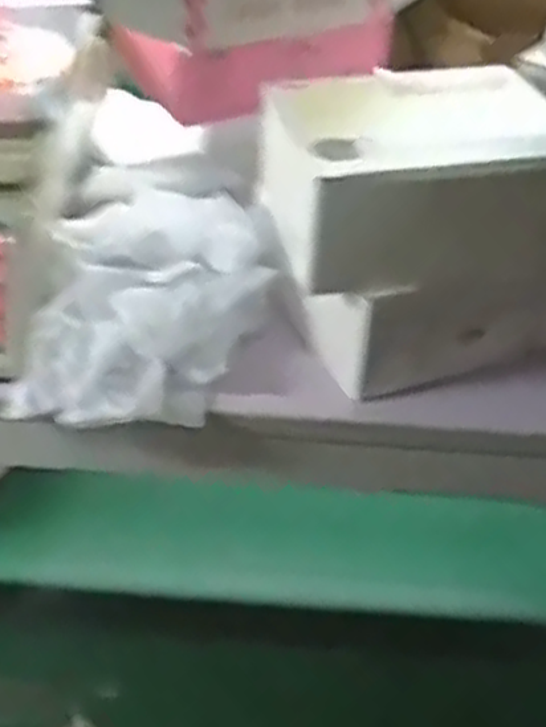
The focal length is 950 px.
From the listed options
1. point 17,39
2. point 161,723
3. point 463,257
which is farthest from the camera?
point 161,723

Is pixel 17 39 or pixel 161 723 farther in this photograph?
pixel 161 723

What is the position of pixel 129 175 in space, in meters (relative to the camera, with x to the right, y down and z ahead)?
(-0.095, -0.125, 0.624)

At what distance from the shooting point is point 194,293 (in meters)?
0.532

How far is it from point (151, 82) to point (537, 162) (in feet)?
0.951

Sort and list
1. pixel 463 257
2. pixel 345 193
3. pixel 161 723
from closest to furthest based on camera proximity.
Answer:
pixel 345 193, pixel 463 257, pixel 161 723

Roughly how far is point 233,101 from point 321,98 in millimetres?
141

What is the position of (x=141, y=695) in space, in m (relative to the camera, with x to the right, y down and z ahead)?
(-0.124, 0.312, 0.883)

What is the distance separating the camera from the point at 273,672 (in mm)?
911

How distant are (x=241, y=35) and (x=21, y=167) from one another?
0.621 feet

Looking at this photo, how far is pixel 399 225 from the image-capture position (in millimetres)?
476

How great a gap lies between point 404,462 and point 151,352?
0.158 meters

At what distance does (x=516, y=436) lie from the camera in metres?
0.534

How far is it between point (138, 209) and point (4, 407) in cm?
14.9

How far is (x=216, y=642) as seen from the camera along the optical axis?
3.053 feet

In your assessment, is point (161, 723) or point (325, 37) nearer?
point (325, 37)

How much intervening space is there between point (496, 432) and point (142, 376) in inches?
7.79

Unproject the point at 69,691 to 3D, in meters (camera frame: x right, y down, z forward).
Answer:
(-0.192, 0.311, 0.884)

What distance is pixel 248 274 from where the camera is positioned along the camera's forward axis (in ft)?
1.826

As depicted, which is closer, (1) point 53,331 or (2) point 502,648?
(1) point 53,331

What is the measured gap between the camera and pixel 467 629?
0.954 metres

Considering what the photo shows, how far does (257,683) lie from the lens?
902 millimetres

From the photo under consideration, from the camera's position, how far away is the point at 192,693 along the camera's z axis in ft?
2.923
